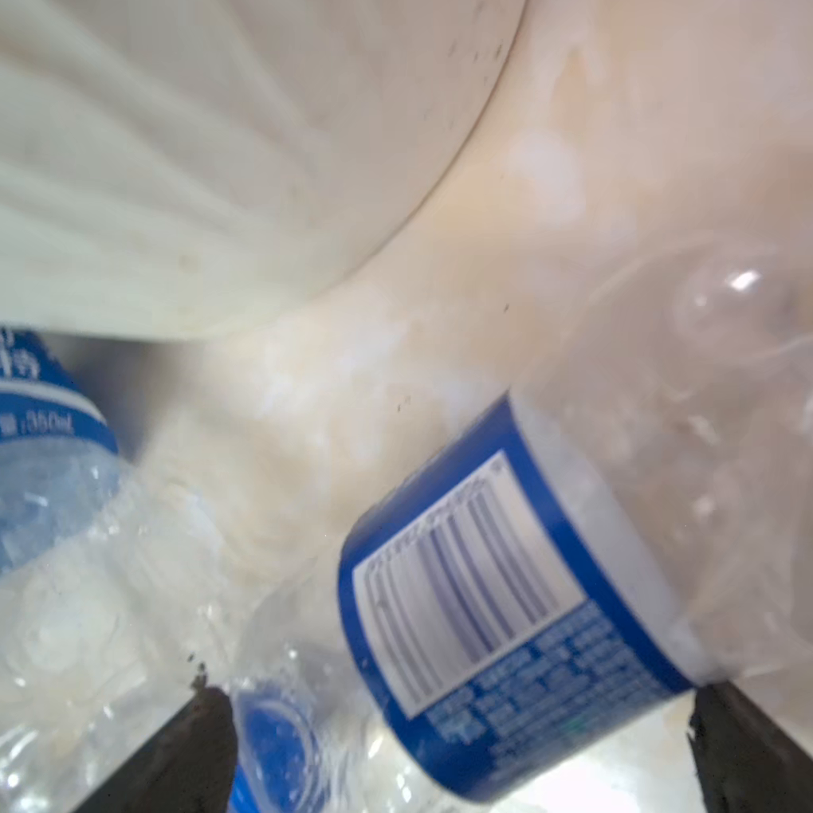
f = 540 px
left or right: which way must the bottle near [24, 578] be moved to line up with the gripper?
right
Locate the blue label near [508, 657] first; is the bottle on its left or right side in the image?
left
